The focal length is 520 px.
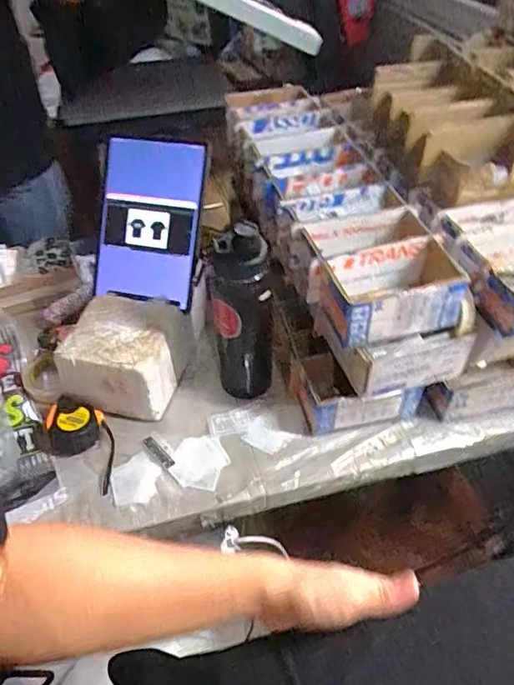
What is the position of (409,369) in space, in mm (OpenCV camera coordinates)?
(193, 34, 660)

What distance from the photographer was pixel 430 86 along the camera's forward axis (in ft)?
2.803

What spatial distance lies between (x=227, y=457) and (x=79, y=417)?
21.3cm

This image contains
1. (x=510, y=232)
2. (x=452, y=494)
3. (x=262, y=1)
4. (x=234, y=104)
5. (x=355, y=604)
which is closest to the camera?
(x=355, y=604)

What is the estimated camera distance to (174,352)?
809 millimetres

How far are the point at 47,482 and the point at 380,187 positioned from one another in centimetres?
62.1

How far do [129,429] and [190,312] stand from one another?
19.4cm

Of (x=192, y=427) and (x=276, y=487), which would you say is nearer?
(x=276, y=487)

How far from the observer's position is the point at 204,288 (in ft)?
2.517

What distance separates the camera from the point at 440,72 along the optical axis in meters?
0.842

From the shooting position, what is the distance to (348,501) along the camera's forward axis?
1406 mm

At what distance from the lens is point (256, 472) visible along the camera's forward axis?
70.0 centimetres

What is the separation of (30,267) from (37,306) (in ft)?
0.331

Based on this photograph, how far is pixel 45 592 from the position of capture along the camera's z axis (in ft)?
1.138

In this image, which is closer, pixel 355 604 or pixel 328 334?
pixel 355 604

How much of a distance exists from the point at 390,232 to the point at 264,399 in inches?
11.88

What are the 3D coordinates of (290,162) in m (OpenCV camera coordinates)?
(0.055, -0.290, 0.842)

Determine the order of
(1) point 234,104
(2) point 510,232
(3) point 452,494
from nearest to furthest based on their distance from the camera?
(2) point 510,232 → (1) point 234,104 → (3) point 452,494

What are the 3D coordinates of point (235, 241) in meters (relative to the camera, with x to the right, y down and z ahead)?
(-0.025, -0.121, 0.623)

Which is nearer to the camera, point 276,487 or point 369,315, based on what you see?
point 369,315

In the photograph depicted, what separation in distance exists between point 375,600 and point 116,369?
428mm

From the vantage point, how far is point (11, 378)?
0.800 meters

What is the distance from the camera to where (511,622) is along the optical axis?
17.87 inches
